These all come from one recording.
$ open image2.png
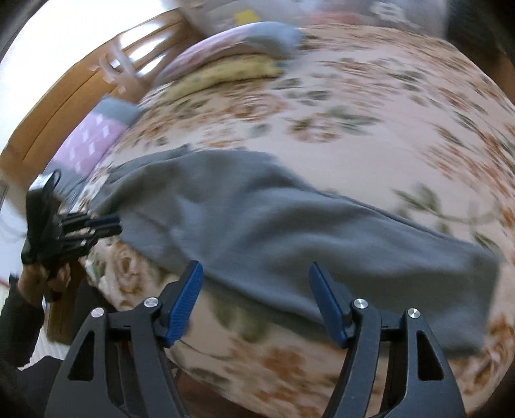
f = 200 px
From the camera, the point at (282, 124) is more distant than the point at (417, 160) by 141mm.
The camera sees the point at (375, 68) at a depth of 371mm.
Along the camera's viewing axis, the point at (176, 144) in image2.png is 465mm out.
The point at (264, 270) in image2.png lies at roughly 198mm from the camera.
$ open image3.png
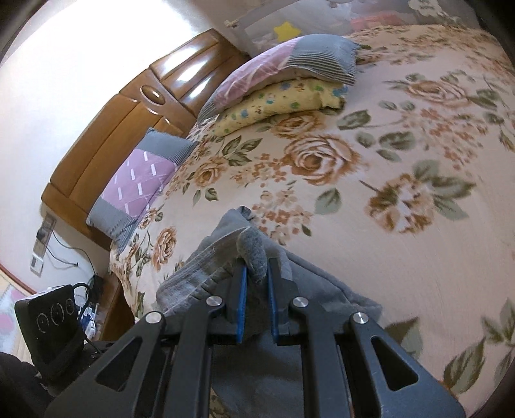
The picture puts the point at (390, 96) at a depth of 304mm.
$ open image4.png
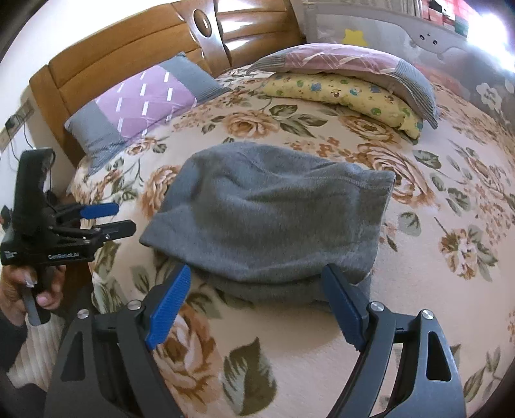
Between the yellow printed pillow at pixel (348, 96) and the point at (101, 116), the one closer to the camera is the yellow printed pillow at pixel (348, 96).
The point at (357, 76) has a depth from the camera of 365mm.
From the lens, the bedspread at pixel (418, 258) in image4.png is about 194mm away.
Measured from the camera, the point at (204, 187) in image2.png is 282mm away.
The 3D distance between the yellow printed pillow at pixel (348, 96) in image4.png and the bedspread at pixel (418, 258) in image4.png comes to 401mm.
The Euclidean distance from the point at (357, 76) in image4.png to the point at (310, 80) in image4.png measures 139mm.
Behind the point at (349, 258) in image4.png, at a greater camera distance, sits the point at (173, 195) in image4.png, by 115mm.
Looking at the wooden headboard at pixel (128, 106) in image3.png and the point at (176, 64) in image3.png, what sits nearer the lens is the wooden headboard at pixel (128, 106) in image3.png.
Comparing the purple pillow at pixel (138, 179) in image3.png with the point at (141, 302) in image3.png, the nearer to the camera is the point at (141, 302) in image3.png.
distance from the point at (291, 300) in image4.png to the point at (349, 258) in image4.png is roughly 66mm
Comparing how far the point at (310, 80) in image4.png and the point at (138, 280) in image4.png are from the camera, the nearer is the point at (138, 280) in image4.png.
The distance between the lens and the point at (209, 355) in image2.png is 184mm.
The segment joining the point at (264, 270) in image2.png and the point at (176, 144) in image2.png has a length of 414mm.
